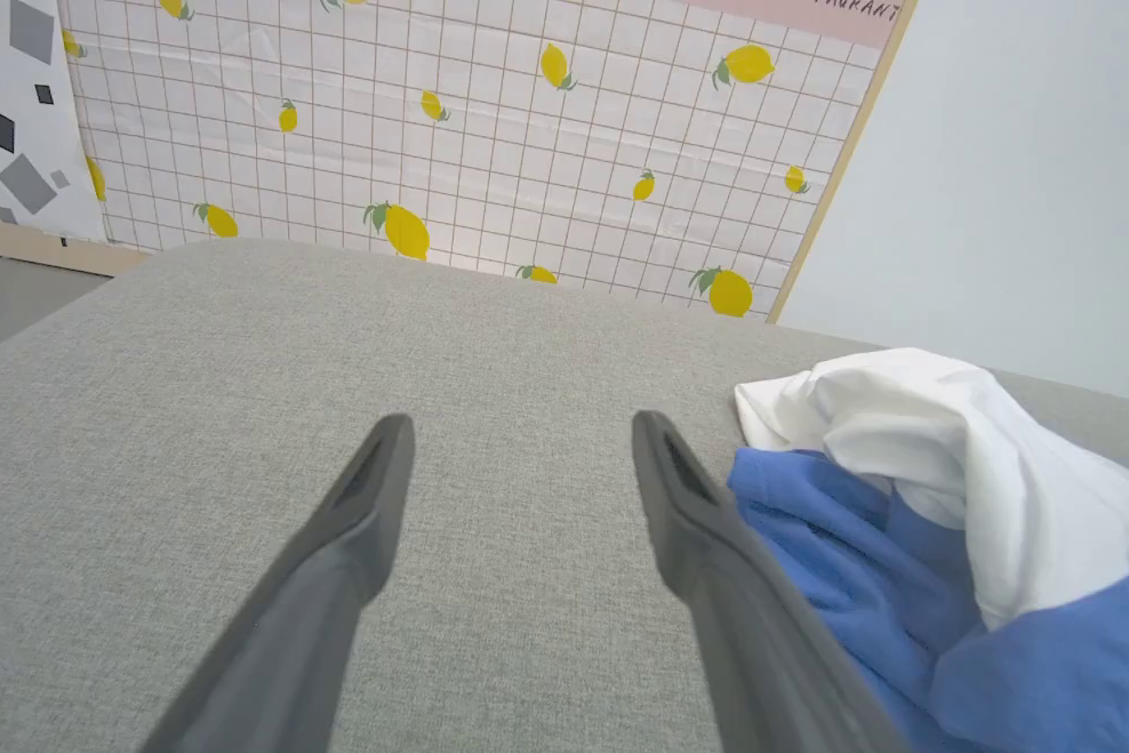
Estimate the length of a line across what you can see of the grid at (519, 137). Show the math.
True size ~ 124.3 cm
Edges: (75, 87), (830, 172)
Size in the image = sqrt((830 - 75)**2 + (172 - 87)**2) = 760 px
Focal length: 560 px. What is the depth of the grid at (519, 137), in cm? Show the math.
Distance from the camera = focal length * true size / size in the image = 560 * 124.3 / 760 = 91.6 cm
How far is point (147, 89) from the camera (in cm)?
89.1
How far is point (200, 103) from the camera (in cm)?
89.7
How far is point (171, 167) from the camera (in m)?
0.960
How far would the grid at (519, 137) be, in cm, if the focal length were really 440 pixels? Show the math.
Distance from the camera = focal length * true size / size in the image = 440 * 124.3 / 760 = 72.0 cm
